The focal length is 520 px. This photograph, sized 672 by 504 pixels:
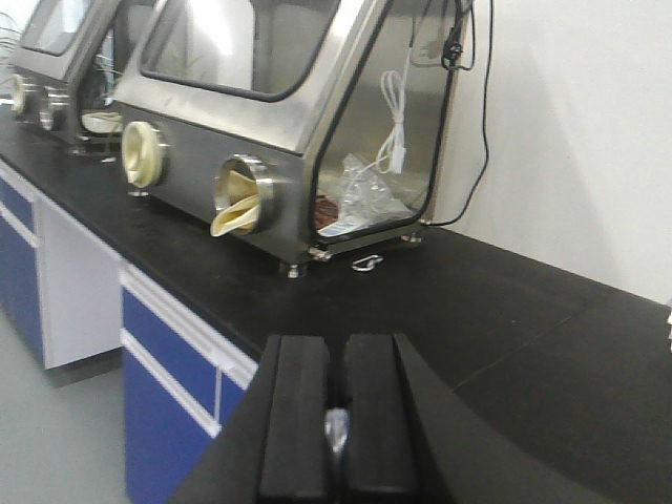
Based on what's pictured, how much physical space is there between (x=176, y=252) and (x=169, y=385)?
0.244 meters

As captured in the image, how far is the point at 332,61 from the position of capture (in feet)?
2.715

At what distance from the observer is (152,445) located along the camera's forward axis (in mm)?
1051

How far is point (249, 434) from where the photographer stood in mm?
86

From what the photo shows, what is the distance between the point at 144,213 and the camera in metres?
1.158

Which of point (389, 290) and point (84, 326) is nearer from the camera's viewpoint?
point (389, 290)

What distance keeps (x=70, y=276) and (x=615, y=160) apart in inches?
59.44

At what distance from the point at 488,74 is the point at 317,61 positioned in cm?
49.4

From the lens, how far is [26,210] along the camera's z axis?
59.50 inches

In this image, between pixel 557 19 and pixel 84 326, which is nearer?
pixel 557 19

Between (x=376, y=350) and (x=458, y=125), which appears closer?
(x=376, y=350)

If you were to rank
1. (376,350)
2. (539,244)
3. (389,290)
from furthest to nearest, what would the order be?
(539,244), (389,290), (376,350)

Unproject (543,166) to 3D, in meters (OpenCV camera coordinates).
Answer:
(0.443, -0.149, 1.110)

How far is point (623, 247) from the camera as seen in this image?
102.6cm

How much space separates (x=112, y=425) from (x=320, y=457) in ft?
5.480

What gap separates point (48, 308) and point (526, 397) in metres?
1.460

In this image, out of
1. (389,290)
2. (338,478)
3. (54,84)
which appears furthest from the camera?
(54,84)

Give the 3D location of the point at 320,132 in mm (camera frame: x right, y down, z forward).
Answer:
(-24, -167, 836)

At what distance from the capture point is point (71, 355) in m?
1.693

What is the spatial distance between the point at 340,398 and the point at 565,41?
44.33 inches

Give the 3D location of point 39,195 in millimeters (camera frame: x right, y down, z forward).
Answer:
(-811, -111, 1429)

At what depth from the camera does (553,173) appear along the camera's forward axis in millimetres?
1098

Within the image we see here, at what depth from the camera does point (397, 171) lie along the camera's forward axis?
1.068 meters
